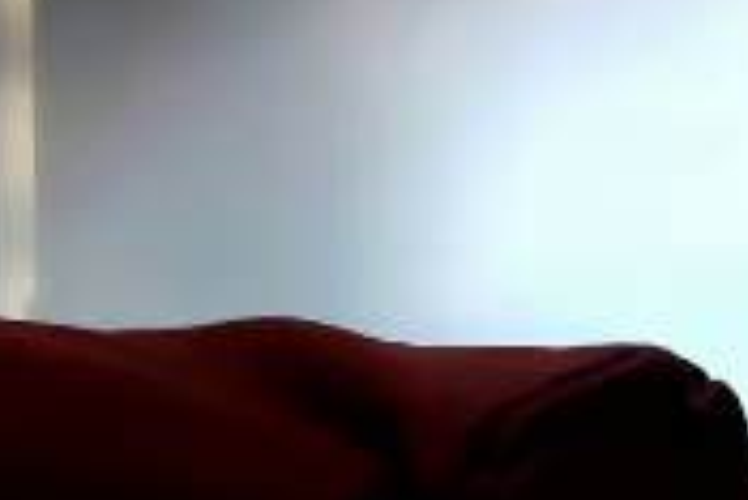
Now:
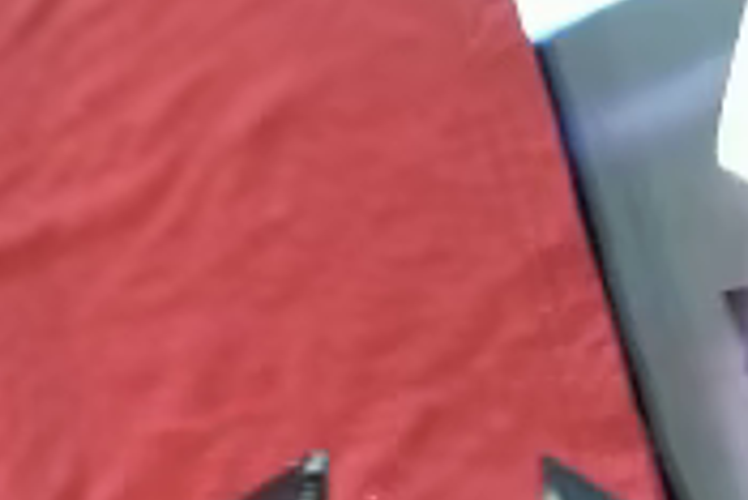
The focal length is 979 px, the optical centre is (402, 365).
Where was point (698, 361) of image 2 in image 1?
out of view
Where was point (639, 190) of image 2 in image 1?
out of view
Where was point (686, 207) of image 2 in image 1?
out of view
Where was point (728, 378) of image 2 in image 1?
out of view
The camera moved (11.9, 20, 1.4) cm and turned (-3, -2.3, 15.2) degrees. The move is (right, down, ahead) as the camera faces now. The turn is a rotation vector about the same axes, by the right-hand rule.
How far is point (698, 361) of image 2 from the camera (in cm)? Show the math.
In image 1: out of view, so can't triangulate
Depth by eye ~ 28.1 cm
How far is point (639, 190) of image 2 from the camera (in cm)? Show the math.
In image 1: out of view, so can't triangulate
Depth by eye ~ 28.3 cm
